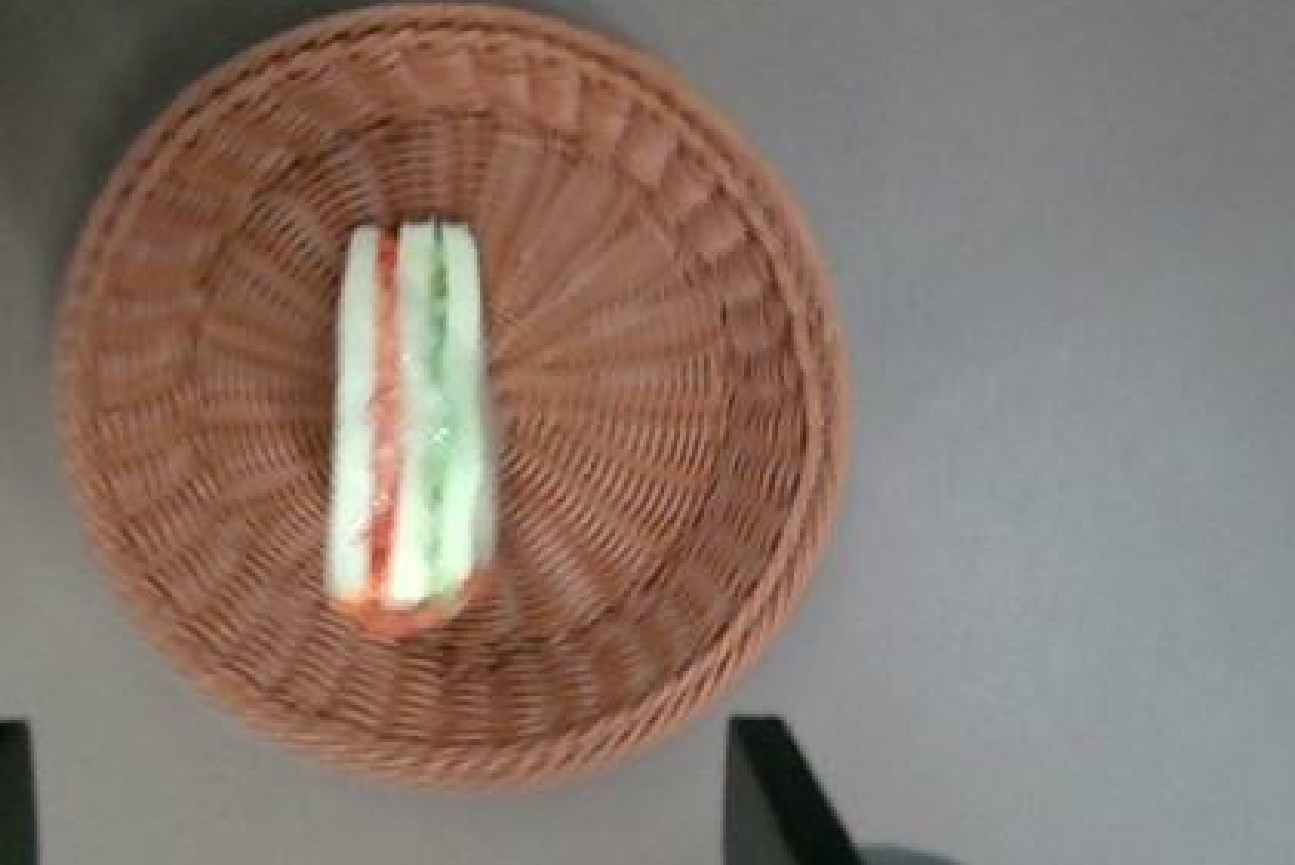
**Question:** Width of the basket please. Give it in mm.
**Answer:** 295 mm.

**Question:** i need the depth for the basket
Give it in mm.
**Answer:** 466 mm.

